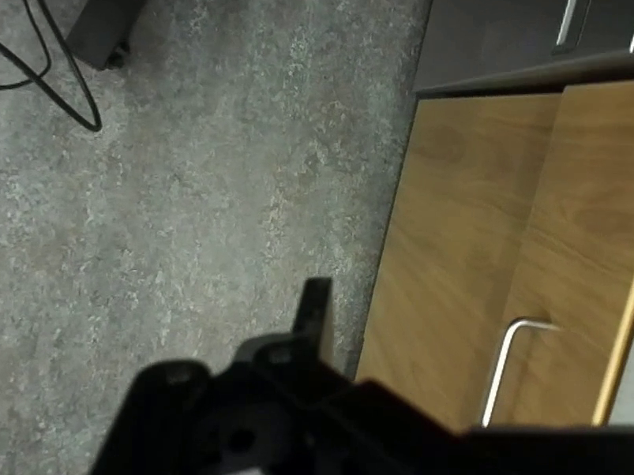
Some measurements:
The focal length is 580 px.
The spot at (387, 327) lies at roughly 92.6 cm from the camera.
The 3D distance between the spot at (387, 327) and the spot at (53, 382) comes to 69.9 cm.
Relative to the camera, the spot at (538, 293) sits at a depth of 42.9 cm.
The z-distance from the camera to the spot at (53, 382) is 120.2 cm.
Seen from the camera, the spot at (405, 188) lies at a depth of 97.3 cm.
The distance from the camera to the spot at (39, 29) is 104.9 cm.
